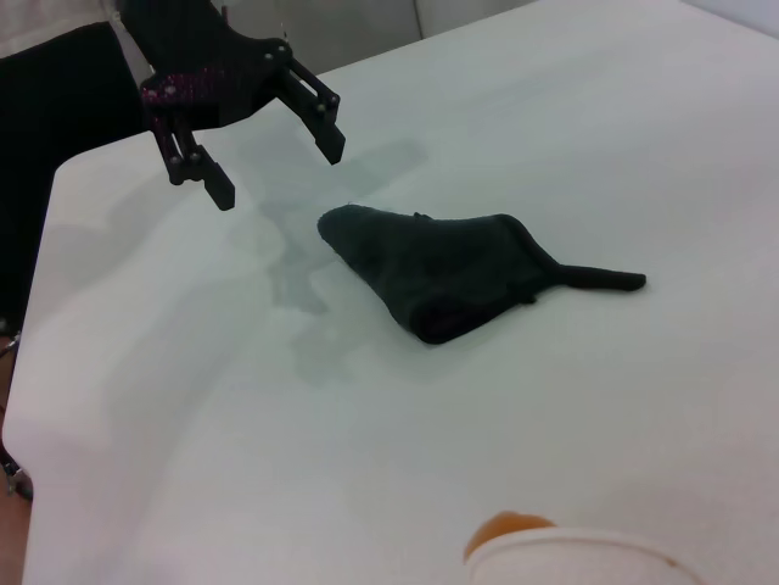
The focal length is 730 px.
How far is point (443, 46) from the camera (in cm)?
69.4
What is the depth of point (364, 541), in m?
0.30
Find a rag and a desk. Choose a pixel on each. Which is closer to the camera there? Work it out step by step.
Rag: at (457, 269), depth ≈ 39.5 cm
Desk: at (682, 146), depth ≈ 48.1 cm
Depths: 39.5 < 48.1
Answer: rag
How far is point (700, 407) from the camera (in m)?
0.32
